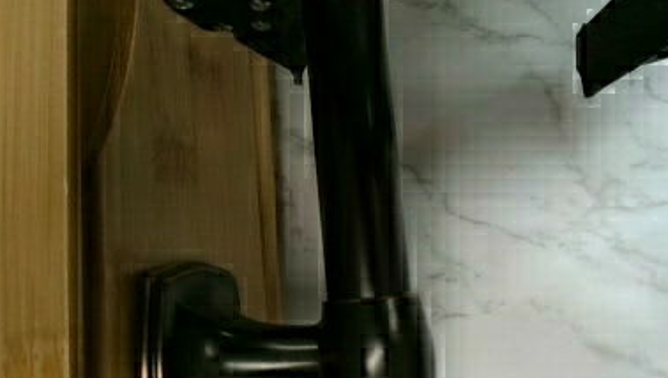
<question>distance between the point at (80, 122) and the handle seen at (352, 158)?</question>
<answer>2.2 inches</answer>
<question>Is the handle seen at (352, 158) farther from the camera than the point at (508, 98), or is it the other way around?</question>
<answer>the point at (508, 98)</answer>
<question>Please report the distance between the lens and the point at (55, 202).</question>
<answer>4.1 inches</answer>
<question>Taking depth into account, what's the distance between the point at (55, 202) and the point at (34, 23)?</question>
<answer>1.4 inches</answer>
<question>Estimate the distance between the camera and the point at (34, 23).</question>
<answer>4.3 inches</answer>
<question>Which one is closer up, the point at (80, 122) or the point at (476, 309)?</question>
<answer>the point at (80, 122)</answer>
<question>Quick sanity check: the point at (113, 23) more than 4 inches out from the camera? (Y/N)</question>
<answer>Y</answer>
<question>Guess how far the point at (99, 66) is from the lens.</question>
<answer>4.6 inches</answer>
